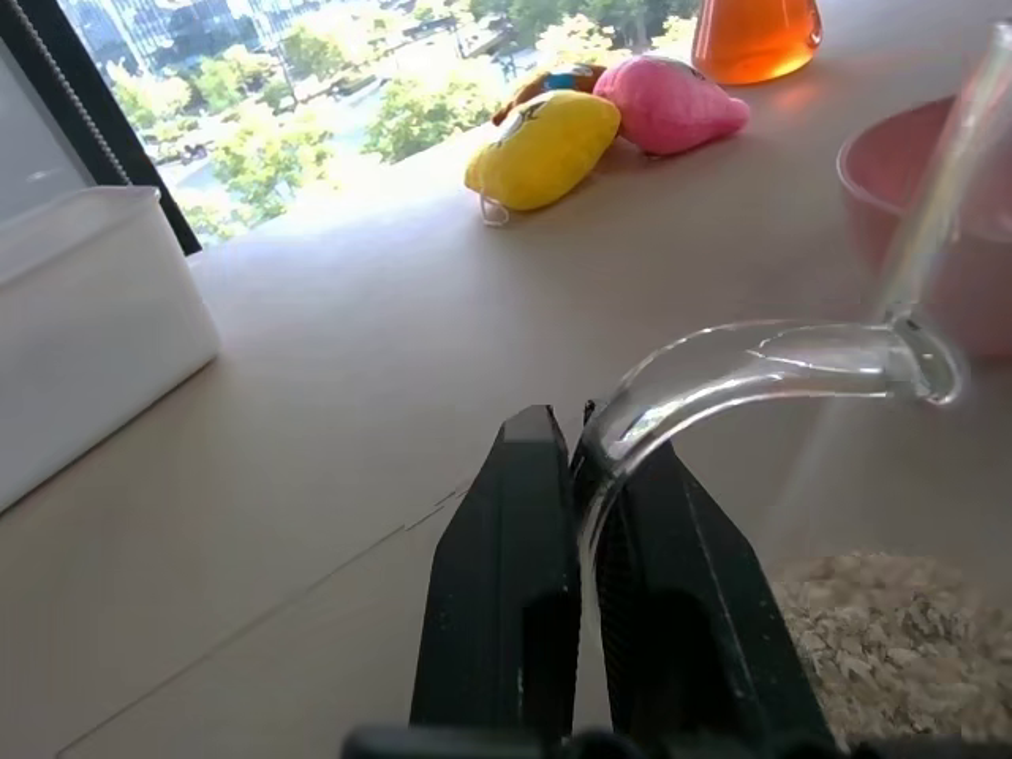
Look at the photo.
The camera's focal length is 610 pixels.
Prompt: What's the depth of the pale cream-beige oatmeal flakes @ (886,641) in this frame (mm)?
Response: 124 mm

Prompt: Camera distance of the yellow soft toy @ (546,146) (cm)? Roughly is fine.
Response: 36 cm

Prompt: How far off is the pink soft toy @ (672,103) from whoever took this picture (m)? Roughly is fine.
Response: 0.36 m

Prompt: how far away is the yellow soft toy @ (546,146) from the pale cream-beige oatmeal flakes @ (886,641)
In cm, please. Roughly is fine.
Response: 31 cm

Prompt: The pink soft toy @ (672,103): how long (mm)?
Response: 82 mm

